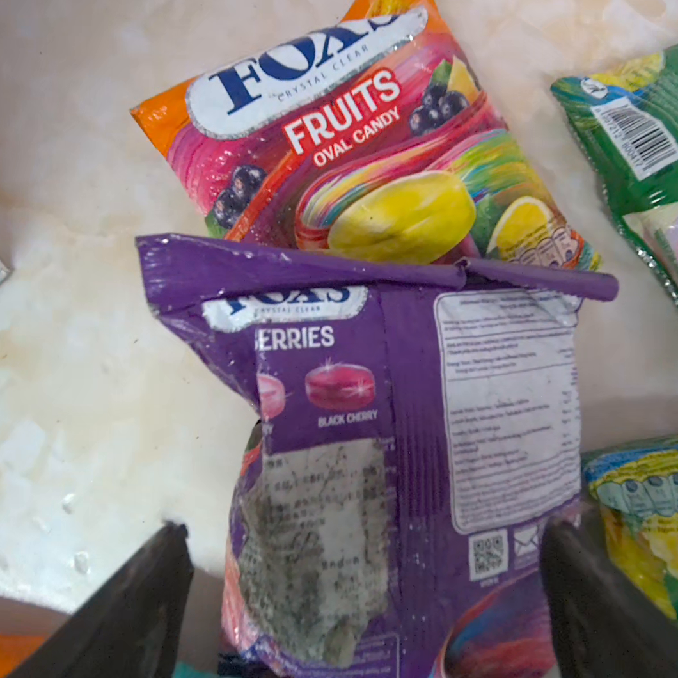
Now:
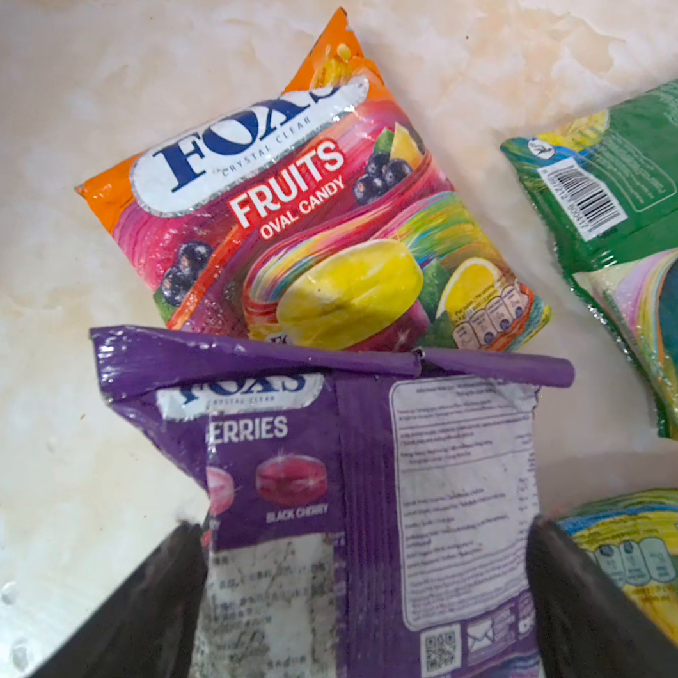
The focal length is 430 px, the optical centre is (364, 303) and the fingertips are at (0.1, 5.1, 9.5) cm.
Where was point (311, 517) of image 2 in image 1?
[361, 423]
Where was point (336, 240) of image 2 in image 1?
[390, 170]
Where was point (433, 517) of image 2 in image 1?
[480, 425]
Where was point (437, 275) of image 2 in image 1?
[489, 211]
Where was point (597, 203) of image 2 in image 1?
[652, 141]
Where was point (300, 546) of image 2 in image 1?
[351, 451]
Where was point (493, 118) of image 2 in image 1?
[542, 60]
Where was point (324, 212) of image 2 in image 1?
[378, 141]
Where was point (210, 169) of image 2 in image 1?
[266, 93]
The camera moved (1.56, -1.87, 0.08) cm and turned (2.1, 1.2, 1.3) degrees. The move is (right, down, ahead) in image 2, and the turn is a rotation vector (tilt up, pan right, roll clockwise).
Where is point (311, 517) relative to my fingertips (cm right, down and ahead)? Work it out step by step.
In image 1: (361, 423)
Lens distortion: small
With the camera's turn undone = (361, 423) rotated by (-2.1, -1.2, -1.3) degrees = (355, 440)
Shift in y = 440 − 517 = -77 px
Pixels from centre = 440 − 303 = 137 px
Depth = (focal length × move down − pixels from centre × move ahead) / shift = (430 × (-1.87) − 137 × 0.08) / (-77) = (-804.1 − 10.96) / (-77) = -815.06 / (-77) = 10.6 cm
Right of the camera ≈ -1.3 cm
Down from the camera ≈ 4.9 cm
From the fingertips = (right, down, depth) − fingertips = (-1.3, 4.9, 10.6) − (0.1, 5.1, 9.5) = (-1.4, -0.2, 1.1) cm
Between the fingers? maybe
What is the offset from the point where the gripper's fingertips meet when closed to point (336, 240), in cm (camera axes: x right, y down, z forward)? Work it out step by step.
In image 1: (390, 170)
Lens distortion: small
With the camera's turn undone = (390, 170) rotated by (-2.1, -1.2, -1.3) degrees = (378, 187)
Shift in y = 187 − 240 = -53 px
Pixels from centre = 187 − 303 = -116 px
Depth = (focal length × move down − pixels from centre × move ahead) / shift = (430 × (-1.87) − (-116) × 0.08) / (-53) = (-804.1 − (-9.28)) / (-53) = -794.82 / (-53) = 15.0 cm
Right of the camera ≈ -0.9 cm
Down from the camera ≈ -2.0 cm
From the fingertips = (right, down, depth) − fingertips = (-0.9, -2.0, 15.0) − (0.1, 5.1, 9.5) = (-1.0, -7.1, 5.5) cm
Between the fingers? no
